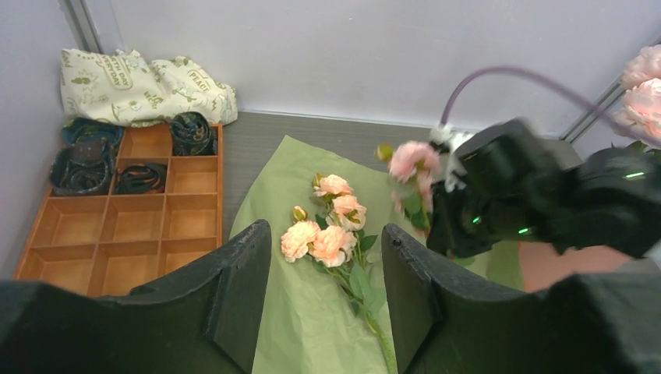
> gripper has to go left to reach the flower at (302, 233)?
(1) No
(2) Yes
2
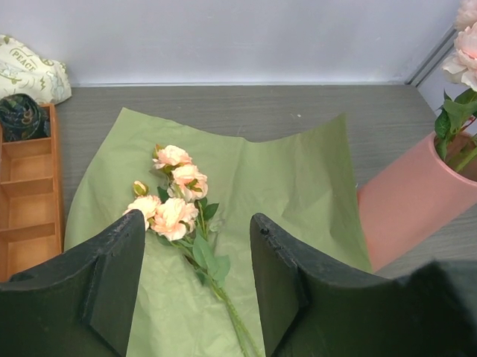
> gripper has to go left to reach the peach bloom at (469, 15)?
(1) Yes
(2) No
2
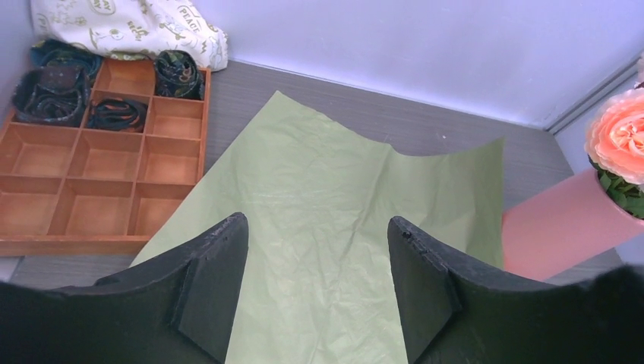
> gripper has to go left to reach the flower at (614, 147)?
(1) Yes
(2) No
2
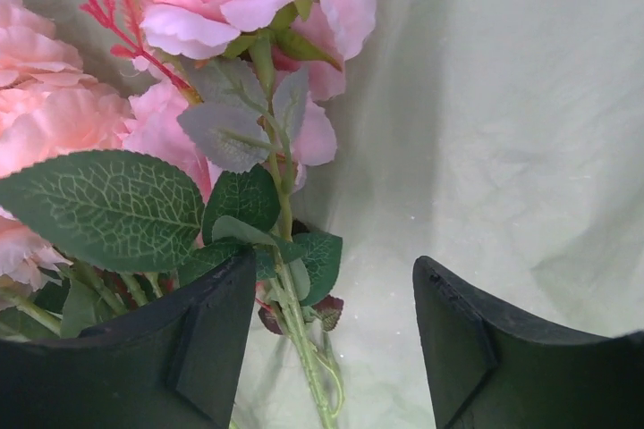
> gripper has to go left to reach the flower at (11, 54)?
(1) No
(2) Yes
2
